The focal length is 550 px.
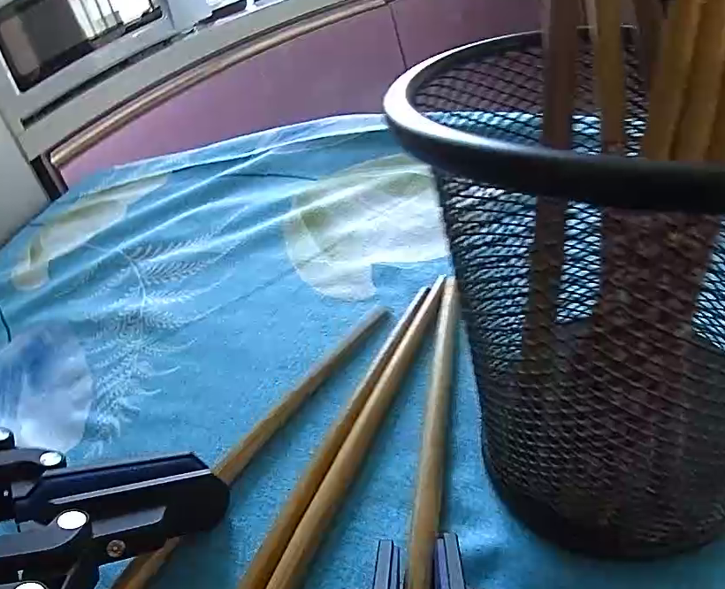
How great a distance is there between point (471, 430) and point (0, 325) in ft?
1.129

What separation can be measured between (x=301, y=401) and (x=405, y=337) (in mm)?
41

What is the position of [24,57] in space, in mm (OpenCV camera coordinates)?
(-557, -431, 717)

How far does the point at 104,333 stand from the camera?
259 millimetres

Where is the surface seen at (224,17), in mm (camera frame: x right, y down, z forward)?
(-311, -634, 1078)

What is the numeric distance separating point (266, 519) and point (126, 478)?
4.3cm

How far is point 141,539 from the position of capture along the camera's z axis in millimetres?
121

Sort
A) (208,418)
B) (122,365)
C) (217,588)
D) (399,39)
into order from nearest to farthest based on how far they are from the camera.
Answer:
(217,588), (208,418), (122,365), (399,39)

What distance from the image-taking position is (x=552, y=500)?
108 millimetres

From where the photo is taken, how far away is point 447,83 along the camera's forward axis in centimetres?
10.8

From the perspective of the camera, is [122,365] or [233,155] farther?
[233,155]

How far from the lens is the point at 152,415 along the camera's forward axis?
0.644 ft

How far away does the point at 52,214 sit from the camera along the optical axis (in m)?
0.493

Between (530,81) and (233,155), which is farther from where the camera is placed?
(233,155)

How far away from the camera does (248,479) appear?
157 mm

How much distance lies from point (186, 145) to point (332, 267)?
2.115 feet

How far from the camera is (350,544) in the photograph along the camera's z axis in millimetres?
130

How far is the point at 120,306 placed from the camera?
0.273 metres

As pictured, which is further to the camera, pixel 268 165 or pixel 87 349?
pixel 268 165

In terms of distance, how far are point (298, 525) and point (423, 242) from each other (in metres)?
0.136

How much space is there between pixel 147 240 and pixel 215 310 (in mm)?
122

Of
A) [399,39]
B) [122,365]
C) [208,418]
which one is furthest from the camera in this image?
[399,39]

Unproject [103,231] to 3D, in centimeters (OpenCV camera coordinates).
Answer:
(-19.2, -5.6, 37.5)
